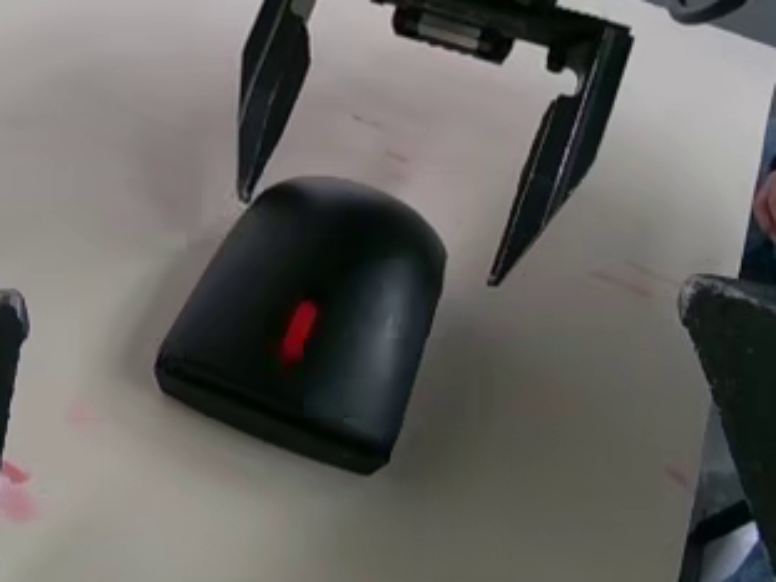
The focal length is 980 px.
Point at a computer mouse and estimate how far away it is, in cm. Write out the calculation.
Location: (299, 337)
Edges: (210, 267), (422, 358)
Size in the image = sqrt((422 - 210)^2 + (358 - 267)^2) = 231 px
Real size ≈ 5.8 cm
Distance from the camera = focal length * real size / size in the image = 980 * 5.8 / 231 = 24.6 cm
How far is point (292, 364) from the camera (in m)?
0.221
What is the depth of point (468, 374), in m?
0.271
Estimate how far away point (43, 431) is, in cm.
21.3
